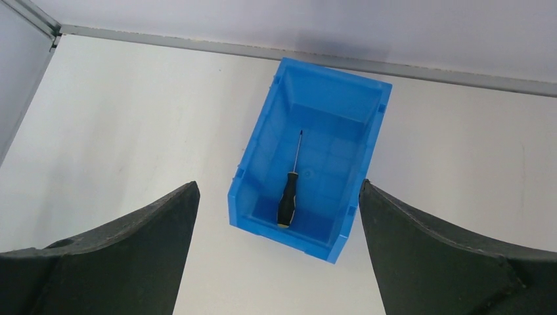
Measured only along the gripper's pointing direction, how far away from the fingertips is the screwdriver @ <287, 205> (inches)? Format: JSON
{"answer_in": 5.1}
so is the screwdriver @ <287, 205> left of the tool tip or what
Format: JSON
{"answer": false}
